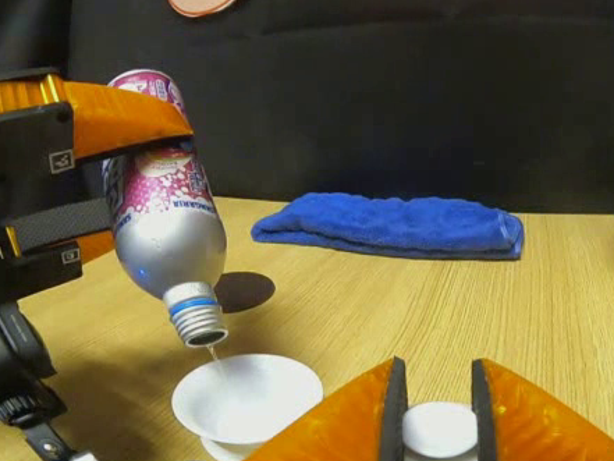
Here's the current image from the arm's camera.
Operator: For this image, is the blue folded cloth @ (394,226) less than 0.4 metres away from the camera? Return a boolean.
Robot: false
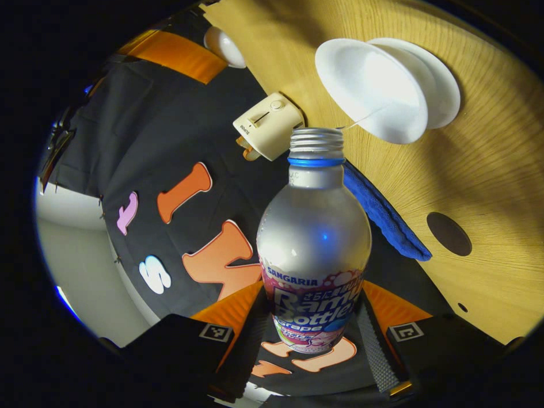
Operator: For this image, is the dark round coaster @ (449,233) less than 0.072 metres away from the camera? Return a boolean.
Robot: false
